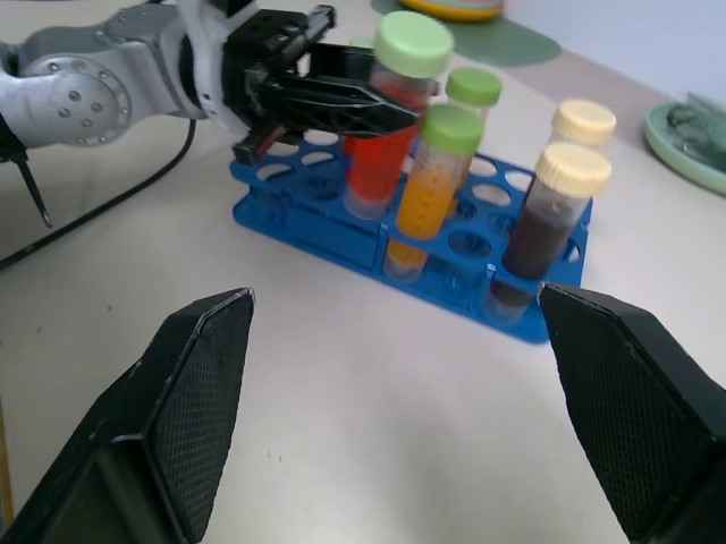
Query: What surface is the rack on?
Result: The rack is on a smooth, whitish tabletop.
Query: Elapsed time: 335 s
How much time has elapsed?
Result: 335 seconds
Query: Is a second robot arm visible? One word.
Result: Yes
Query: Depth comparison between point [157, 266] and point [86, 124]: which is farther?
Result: point [157, 266]
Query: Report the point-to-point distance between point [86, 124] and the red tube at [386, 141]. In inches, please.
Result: 6.6 in
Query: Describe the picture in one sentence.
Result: A robot arm's gripper reaches a red-filled tube in a blue rack holding several capped tubes, with another gripper's black fingers in the foreground.
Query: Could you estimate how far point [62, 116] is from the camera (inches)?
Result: 9.5 in
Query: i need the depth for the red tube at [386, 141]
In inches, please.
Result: 9.5 in
